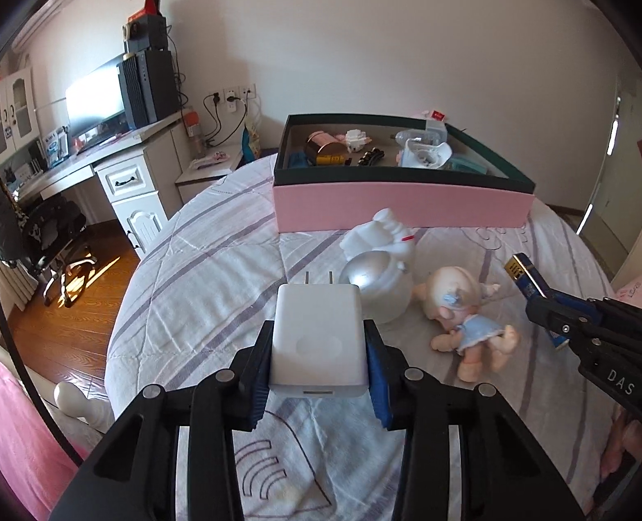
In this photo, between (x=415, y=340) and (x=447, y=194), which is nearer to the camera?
(x=415, y=340)

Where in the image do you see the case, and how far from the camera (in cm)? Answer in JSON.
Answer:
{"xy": [523, 275], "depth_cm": 13.2}

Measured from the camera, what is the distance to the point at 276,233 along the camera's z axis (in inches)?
8.61

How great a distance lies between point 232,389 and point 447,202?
8.63 inches

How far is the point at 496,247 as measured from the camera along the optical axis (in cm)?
20.3

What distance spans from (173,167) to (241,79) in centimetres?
57.7

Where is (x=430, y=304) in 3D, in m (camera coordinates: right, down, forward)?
(0.066, 0.027, 0.140)

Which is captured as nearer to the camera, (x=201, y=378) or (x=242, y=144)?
(x=201, y=378)

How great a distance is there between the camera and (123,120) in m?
0.898

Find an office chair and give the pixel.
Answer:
[56,239]

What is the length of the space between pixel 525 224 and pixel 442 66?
4.497 ft

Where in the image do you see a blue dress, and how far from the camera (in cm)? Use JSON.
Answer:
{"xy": [480, 332], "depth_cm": 11.7}

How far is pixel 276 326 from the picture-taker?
0.102 metres

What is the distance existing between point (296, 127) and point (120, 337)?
363mm

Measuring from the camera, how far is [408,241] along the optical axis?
14.7 centimetres

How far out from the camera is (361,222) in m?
0.219

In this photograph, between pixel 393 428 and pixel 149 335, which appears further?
pixel 149 335

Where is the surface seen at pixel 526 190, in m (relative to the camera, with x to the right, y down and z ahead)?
(0.222, -0.076, 0.197)

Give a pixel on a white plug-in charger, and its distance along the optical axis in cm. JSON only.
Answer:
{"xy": [316, 308], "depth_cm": 10.7}

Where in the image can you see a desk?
[77,165]

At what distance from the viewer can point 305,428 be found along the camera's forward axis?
0.104m

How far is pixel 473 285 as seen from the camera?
0.132 m
